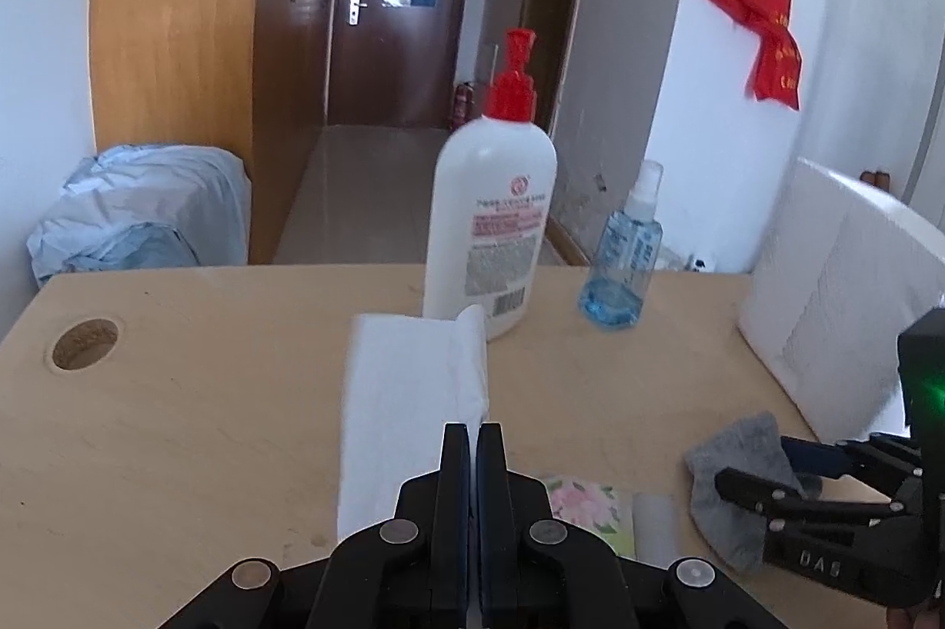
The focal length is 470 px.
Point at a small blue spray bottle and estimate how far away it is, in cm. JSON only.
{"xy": [613, 295], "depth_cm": 34.3}
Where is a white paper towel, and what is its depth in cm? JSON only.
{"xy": [417, 375], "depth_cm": 15.5}
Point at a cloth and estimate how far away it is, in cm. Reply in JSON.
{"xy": [139, 204], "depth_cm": 94.4}
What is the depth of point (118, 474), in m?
0.19
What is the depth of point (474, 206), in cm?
25.5
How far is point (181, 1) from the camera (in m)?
0.96
